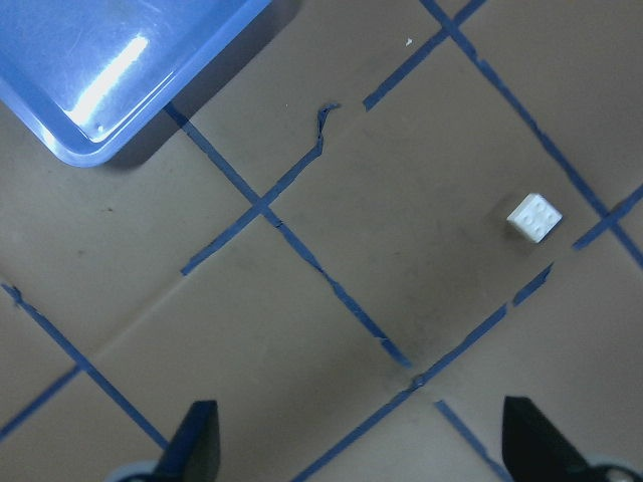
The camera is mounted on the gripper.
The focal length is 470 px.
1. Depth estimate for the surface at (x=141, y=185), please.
Estimated at 43.9 cm.
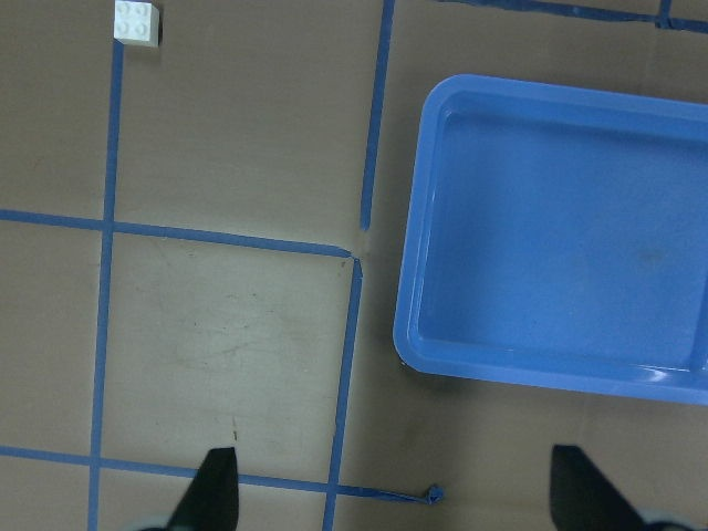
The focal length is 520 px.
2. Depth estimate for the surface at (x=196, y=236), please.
Estimated at 46.9 cm.
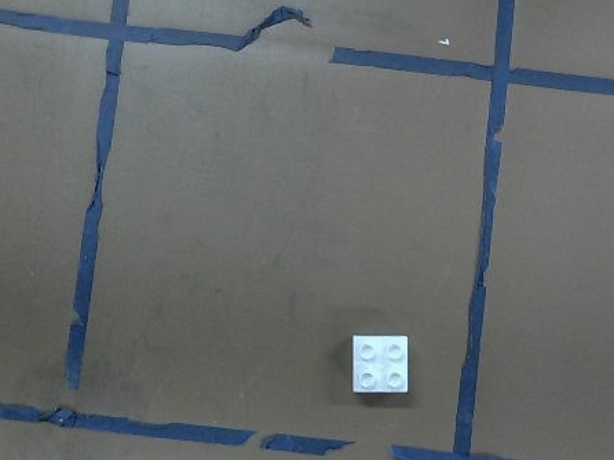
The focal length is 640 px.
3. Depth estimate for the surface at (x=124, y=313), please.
Estimated at 38.7 cm.
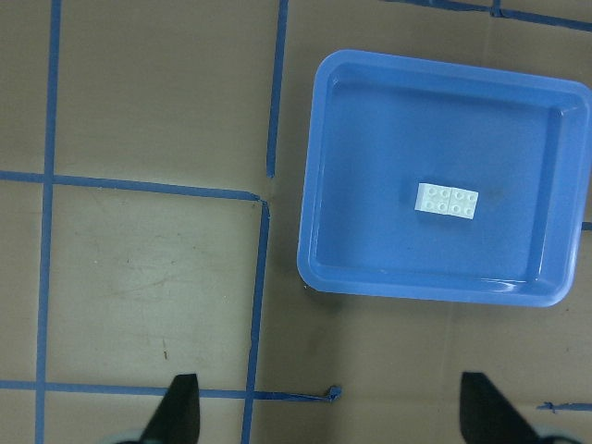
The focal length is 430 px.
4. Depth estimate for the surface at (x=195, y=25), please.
Estimated at 44.5 cm.
